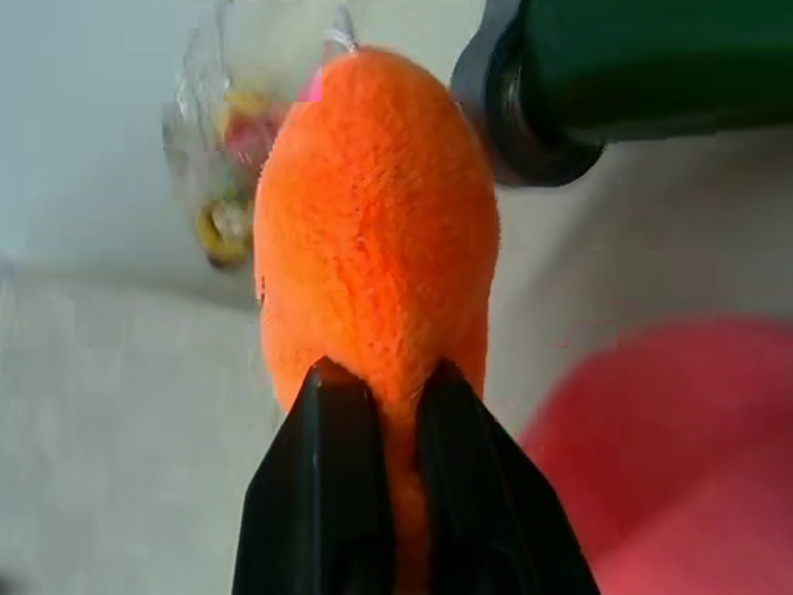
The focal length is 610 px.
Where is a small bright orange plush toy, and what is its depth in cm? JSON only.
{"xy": [378, 227], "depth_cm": 8.0}
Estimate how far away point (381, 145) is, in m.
0.083
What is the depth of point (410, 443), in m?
0.077
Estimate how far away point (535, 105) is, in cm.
13.0
